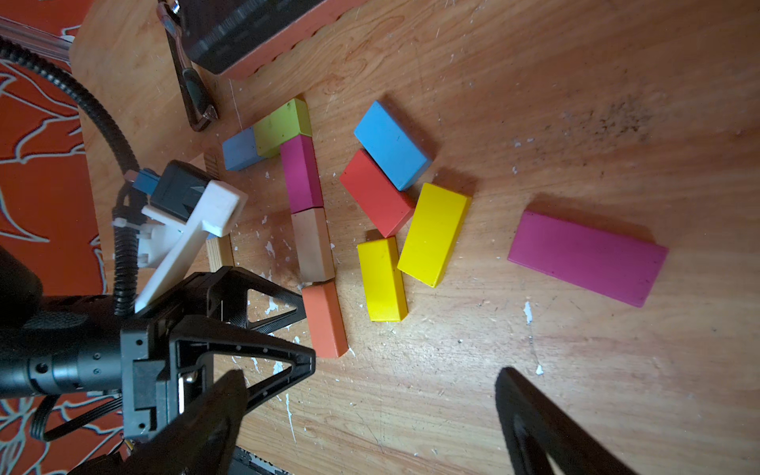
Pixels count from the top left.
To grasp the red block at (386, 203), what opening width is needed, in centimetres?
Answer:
2.9 cm.
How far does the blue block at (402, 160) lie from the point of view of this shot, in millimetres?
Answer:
186 mm.
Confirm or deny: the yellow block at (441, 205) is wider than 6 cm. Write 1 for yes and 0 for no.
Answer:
0
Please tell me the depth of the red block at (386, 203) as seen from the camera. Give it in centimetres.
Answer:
19.4 cm.
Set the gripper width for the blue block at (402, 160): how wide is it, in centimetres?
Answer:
2.8 cm.
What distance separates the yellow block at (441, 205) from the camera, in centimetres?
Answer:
17.2 cm.
